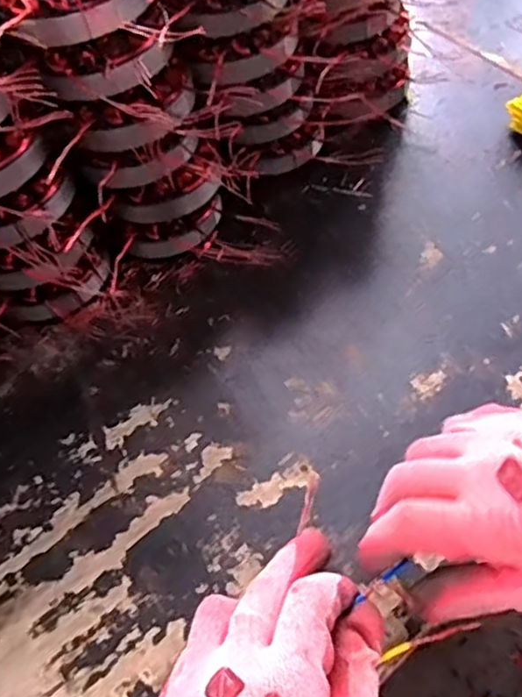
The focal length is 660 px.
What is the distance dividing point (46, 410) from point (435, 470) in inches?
9.75

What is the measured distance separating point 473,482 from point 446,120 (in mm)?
356

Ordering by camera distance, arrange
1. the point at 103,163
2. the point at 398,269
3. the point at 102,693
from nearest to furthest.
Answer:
the point at 102,693, the point at 103,163, the point at 398,269

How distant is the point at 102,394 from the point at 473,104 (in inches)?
14.78

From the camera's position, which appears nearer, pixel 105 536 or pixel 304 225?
pixel 105 536

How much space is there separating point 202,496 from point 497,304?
0.730 ft

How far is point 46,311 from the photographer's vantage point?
0.435 meters

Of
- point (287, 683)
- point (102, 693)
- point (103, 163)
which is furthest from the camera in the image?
point (103, 163)

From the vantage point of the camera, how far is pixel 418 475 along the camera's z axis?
287 millimetres

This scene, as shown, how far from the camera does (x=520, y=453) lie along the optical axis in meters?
0.271

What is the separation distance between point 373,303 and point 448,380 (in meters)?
0.076

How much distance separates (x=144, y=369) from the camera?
0.427m

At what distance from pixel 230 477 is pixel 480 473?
0.154 meters

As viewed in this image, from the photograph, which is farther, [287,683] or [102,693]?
[102,693]

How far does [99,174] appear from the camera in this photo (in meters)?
0.408

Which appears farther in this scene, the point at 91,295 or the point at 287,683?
the point at 91,295

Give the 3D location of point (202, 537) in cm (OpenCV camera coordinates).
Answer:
(-3.1, 10.1, 36.3)

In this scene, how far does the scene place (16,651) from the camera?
340 millimetres

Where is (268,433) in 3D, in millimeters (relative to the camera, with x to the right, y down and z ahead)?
(4, 49, 394)

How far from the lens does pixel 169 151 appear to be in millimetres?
409

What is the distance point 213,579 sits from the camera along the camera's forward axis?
1.145 feet

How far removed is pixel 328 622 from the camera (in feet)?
0.873

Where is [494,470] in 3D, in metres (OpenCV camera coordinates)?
(0.093, 0.048, 0.267)
